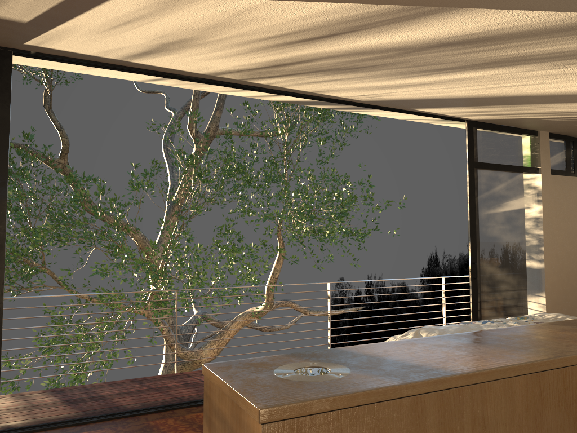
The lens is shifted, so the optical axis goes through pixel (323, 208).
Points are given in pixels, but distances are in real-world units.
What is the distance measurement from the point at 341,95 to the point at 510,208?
8.03ft

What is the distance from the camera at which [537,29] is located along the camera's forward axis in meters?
2.12

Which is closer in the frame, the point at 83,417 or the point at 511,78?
the point at 511,78

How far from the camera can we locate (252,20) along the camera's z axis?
229 cm

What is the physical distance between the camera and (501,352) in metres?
1.06

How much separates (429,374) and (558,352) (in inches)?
14.1

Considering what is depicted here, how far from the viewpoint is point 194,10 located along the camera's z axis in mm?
2205

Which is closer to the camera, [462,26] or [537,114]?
[462,26]

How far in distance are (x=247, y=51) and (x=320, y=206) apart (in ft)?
18.0

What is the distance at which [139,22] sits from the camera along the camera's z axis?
2457 millimetres

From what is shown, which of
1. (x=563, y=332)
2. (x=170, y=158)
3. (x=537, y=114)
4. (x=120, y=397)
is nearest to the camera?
(x=563, y=332)

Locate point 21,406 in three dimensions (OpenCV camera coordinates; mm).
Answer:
(-2232, 1461, 3682)

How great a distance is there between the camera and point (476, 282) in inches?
201

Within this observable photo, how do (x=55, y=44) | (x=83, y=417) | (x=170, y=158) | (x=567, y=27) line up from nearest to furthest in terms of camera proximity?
(x=567, y=27), (x=55, y=44), (x=83, y=417), (x=170, y=158)

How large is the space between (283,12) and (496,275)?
402cm

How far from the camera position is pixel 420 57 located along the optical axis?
2733mm

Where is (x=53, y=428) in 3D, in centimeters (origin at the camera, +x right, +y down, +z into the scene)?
(-177, 143, 325)

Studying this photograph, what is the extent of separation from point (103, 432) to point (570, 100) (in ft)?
13.0

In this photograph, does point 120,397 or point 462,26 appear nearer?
point 462,26

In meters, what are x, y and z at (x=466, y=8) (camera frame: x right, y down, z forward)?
(0.56, -0.78, 1.93)

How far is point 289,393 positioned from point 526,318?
370 centimetres

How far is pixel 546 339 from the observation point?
120 centimetres

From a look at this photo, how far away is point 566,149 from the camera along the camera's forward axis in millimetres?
5932
